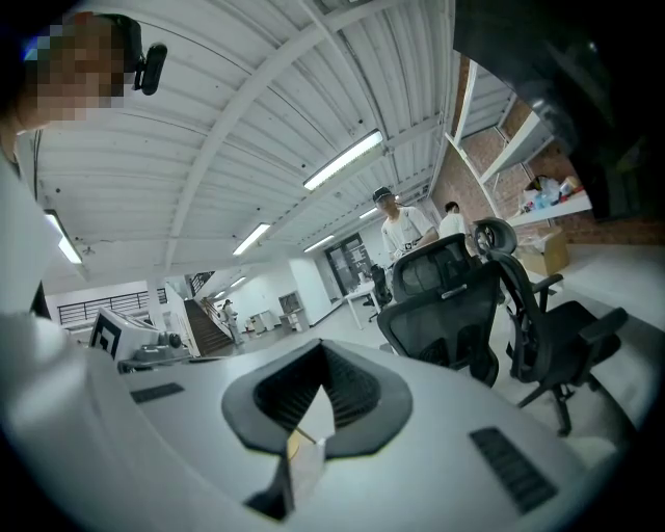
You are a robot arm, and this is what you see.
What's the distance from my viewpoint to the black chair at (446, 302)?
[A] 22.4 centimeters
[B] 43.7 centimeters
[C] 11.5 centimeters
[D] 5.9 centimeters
B
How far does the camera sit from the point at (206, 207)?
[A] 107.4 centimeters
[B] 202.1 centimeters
B
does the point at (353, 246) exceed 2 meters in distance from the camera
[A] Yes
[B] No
A
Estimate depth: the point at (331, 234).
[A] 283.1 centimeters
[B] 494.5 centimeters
B
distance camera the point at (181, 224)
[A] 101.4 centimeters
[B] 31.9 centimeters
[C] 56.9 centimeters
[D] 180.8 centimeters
D
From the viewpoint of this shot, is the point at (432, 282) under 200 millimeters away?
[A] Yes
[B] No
B
